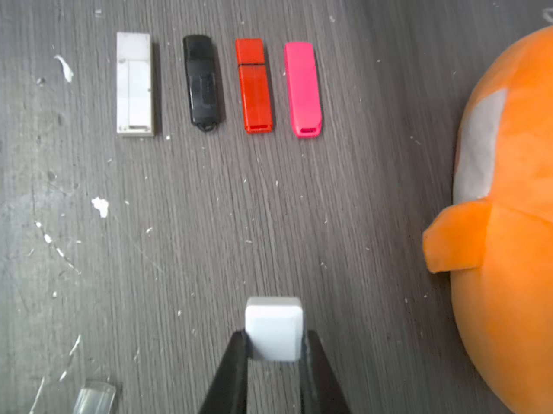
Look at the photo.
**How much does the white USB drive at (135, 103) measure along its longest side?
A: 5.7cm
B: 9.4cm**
A

